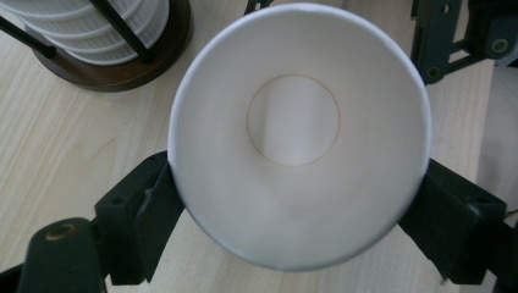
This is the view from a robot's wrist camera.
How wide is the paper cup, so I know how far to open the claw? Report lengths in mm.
72

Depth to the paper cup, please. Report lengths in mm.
112

